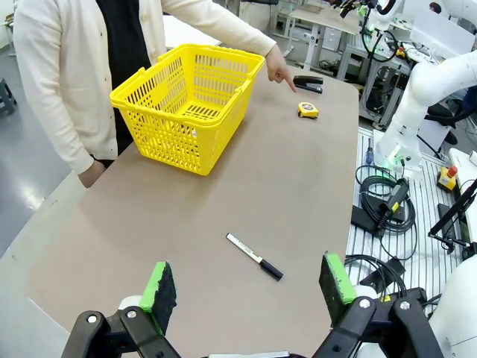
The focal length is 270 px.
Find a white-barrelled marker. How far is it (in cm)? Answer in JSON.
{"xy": [272, 271], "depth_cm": 48.4}
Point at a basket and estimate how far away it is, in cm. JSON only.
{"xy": [182, 106], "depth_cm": 79.7}
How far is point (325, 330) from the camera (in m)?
0.42
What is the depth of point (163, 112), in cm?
48.1
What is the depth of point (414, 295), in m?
0.56
